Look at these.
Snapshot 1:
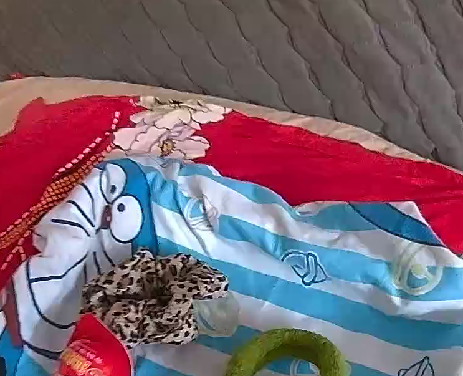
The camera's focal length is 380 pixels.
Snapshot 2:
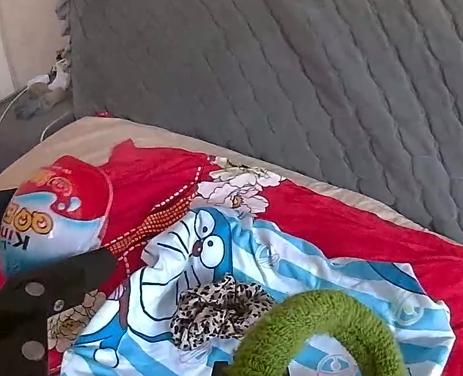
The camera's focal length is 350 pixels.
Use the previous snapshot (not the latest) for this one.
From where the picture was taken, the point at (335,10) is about 42.1 centimetres away.
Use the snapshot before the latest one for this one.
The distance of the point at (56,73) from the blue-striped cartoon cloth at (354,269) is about 69.3 centimetres.
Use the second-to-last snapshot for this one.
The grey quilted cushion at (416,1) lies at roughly 36.9 centimetres from the camera.
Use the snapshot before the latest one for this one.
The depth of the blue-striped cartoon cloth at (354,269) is 23.4 centimetres.
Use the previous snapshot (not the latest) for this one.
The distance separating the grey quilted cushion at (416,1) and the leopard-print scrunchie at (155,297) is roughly 40.3 centimetres.
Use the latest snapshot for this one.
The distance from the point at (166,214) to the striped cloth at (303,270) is 19.7 centimetres.
